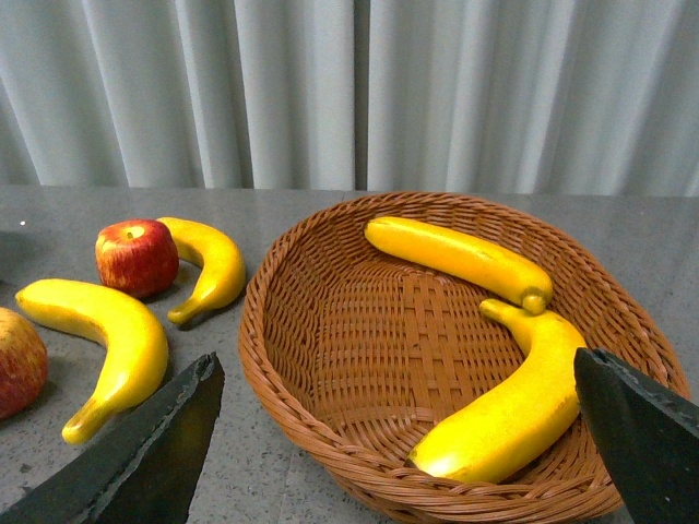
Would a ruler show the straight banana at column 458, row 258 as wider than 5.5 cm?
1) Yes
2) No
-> 2)
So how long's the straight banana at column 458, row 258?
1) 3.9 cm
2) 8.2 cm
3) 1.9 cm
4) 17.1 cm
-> 4)
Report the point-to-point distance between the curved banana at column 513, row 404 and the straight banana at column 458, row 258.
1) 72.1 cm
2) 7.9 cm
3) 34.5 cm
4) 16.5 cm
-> 4)
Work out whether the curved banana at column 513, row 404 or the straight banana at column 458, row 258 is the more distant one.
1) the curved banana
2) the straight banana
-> 2)
